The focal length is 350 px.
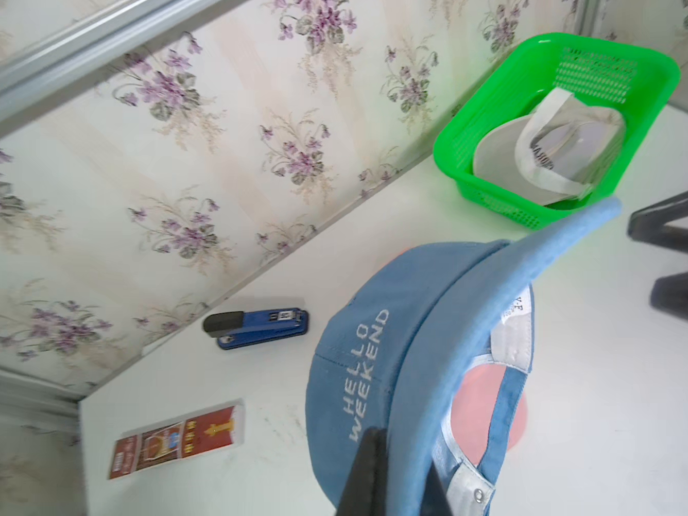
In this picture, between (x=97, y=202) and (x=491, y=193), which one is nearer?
(x=491, y=193)

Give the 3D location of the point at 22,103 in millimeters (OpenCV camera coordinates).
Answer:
(-296, -137, 374)

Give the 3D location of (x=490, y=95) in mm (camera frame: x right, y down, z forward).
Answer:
(263, -272, 578)

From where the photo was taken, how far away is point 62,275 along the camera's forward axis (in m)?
0.55

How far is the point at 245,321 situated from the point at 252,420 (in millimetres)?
132

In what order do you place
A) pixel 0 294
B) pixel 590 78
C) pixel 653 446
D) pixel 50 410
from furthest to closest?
pixel 50 410
pixel 590 78
pixel 0 294
pixel 653 446

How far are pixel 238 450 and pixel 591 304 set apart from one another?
52.5 centimetres

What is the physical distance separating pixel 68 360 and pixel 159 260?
216 millimetres

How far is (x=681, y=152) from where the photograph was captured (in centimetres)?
49.2

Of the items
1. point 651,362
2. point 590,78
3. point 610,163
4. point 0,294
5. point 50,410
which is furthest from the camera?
point 50,410

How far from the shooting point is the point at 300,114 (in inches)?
21.75

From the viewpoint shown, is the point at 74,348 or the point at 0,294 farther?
the point at 74,348

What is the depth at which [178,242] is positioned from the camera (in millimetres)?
597

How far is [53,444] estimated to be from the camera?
2.055ft

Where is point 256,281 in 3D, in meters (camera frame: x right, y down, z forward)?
(-0.150, 0.038, 0.658)

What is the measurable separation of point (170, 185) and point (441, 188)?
43.3 centimetres

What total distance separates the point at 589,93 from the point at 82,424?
1030 mm

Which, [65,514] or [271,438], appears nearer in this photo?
[271,438]

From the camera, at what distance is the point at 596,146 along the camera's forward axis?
48.9 cm

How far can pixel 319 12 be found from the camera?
47.6cm

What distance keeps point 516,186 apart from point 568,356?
27.8 cm

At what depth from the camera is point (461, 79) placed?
0.64 m

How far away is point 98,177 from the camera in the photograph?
0.49 metres
